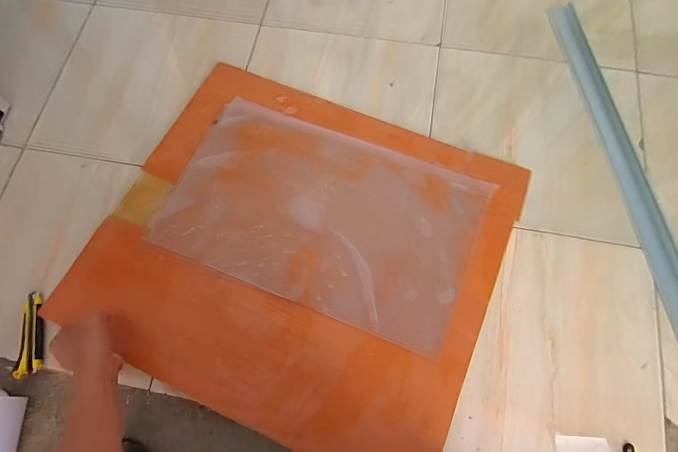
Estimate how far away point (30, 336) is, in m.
0.584
